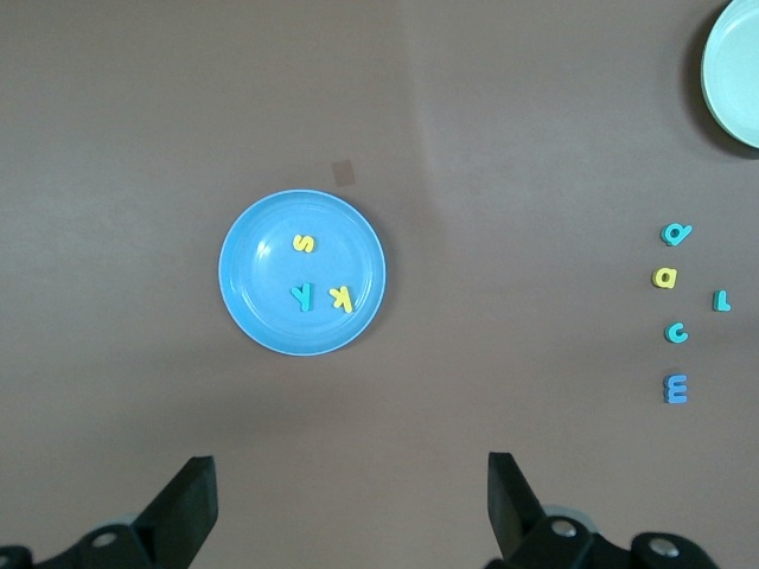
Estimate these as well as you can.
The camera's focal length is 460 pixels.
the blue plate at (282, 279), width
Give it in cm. Around 19.6 cm.
